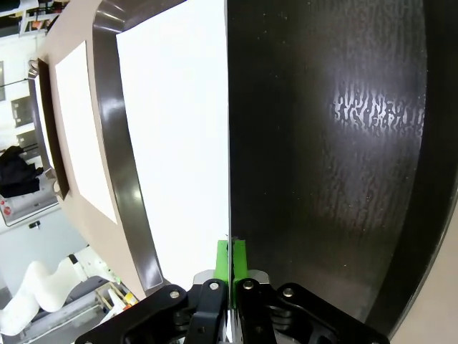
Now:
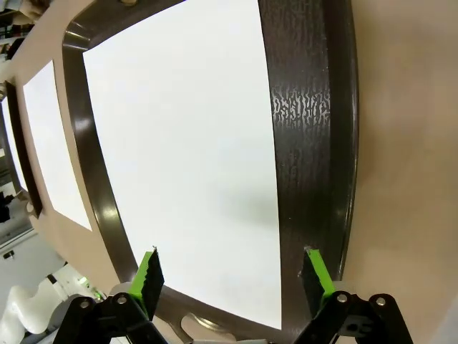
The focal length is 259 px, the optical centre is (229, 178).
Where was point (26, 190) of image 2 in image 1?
[53, 169]
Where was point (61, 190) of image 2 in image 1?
[88, 176]
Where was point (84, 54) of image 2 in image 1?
[117, 36]
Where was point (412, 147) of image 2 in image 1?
out of view
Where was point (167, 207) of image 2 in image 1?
[198, 216]
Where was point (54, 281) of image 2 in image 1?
[75, 261]
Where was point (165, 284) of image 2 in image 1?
hidden
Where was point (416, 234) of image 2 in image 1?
out of view
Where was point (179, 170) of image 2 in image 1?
[217, 179]
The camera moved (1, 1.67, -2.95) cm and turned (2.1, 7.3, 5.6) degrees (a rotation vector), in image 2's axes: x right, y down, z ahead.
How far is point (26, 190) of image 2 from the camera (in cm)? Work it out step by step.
Same point in image 1: (53, 169)
Lens distortion: too large to triangulate
Estimated depth: about 63.7 cm
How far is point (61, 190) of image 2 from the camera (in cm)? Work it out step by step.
Same point in image 1: (88, 176)
Lens distortion: too large to triangulate
Estimated depth: about 42.8 cm
